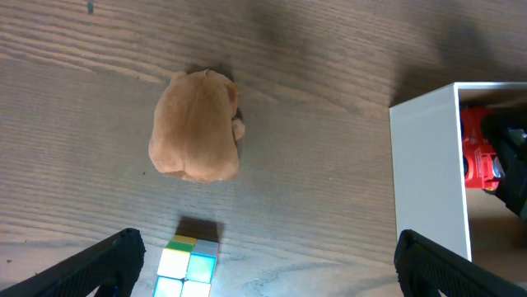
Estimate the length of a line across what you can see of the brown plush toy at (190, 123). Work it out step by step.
Actual size ≈ 9.3 cm
Endpoints: (154, 117), (244, 133)
Size in pixels = √((244 - 154)² + (133 - 117)²) = 91 px
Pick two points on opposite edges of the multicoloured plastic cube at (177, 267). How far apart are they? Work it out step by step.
Actual size ≈ 5.1 cm
Endpoints: (159, 264), (213, 273)
Size in pixels = √((213 - 159)² + (273 - 264)²) = 55 px
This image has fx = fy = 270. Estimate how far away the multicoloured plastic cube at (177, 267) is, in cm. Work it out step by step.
Depth = focal length · actual size / size in pixels = 270 · 5.1 / 55 = 25.0 cm
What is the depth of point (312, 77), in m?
0.330
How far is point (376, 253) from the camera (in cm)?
32.5
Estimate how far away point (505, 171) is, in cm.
24.2
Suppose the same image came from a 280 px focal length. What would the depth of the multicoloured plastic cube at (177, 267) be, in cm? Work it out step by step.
Depth = focal length · actual size / size in pixels = 280 · 5.1 / 55 = 26.0 cm
